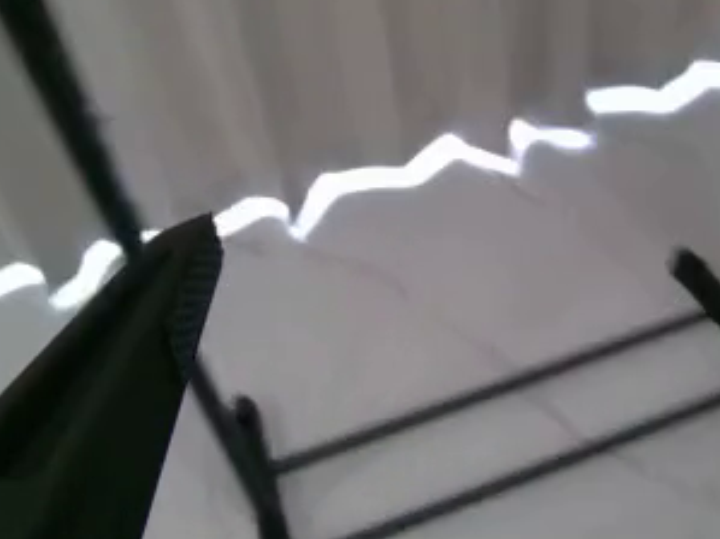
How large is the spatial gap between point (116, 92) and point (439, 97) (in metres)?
0.546

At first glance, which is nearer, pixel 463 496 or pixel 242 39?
pixel 463 496

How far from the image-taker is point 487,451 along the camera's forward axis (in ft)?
3.401

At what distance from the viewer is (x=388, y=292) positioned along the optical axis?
1.286 metres

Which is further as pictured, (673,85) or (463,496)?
(673,85)

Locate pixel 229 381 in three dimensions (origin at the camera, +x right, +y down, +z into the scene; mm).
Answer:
(-187, 167, 1200)

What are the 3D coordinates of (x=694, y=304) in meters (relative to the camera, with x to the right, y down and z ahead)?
(0.522, 0.055, 1.155)

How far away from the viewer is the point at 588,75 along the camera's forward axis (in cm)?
146.4

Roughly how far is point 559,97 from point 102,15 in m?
0.812

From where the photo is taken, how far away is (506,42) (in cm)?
137.0

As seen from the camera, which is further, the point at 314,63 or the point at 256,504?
the point at 314,63

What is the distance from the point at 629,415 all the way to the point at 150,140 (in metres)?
0.877

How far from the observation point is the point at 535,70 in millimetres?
1426

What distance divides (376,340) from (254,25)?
21.07 inches

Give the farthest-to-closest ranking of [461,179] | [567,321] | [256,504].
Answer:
[461,179]
[567,321]
[256,504]

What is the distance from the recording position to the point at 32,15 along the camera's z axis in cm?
47.6

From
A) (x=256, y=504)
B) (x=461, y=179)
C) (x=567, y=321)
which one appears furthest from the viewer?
(x=461, y=179)

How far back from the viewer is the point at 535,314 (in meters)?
1.203

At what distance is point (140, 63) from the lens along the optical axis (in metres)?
1.254

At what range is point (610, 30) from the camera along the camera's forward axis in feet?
4.679

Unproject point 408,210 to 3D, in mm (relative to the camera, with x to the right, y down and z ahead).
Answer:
(96, -109, 1437)

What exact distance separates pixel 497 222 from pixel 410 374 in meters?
0.363

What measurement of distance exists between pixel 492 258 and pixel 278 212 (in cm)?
40.5
